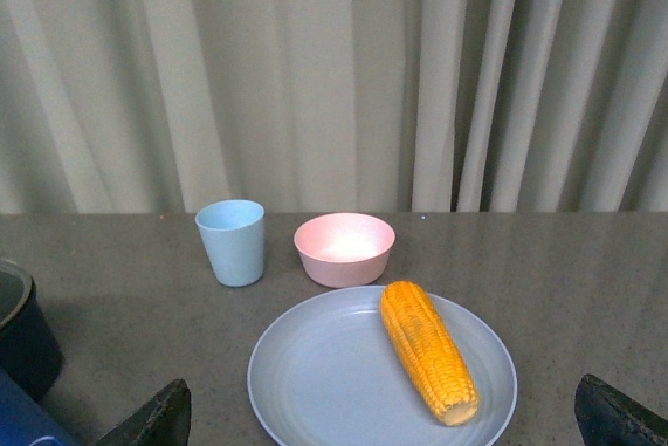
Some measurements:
Q: width of the corn?
A: About 47 mm
Q: Of the corn and the pink bowl, which is a longer way from the camera?
A: The pink bowl
